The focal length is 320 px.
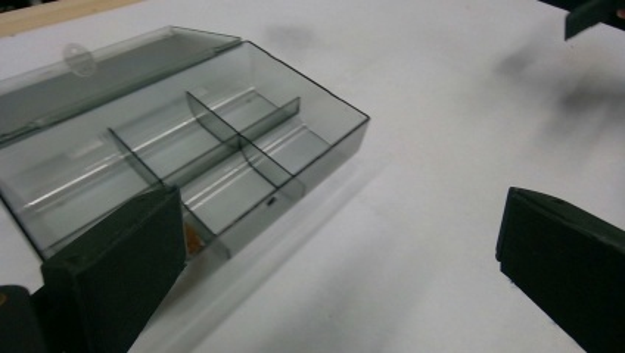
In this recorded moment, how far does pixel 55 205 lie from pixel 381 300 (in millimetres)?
205

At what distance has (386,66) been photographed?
333mm

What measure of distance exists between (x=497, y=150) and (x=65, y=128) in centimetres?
31.7

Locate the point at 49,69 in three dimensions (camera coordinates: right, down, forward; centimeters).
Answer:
(-22.2, -9.0, 26.8)

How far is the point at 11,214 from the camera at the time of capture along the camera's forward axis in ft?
0.463

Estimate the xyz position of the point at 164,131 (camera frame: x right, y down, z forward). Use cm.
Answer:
(-11.2, -3.4, 24.0)

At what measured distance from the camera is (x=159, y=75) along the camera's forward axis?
21.6cm

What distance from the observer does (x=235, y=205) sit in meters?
0.209

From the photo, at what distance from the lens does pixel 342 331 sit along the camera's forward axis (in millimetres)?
172

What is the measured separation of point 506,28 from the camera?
16.40 inches

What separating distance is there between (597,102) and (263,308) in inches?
15.61

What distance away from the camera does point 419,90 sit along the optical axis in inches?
12.36

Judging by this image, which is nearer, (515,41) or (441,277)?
(441,277)

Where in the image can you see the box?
(221,138)

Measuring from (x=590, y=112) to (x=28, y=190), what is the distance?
483mm

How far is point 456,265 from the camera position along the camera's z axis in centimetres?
20.3

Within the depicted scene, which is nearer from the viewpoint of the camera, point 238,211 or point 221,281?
point 221,281

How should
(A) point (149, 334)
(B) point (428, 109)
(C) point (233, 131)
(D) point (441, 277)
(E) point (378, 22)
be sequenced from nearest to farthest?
(A) point (149, 334), (D) point (441, 277), (C) point (233, 131), (B) point (428, 109), (E) point (378, 22)
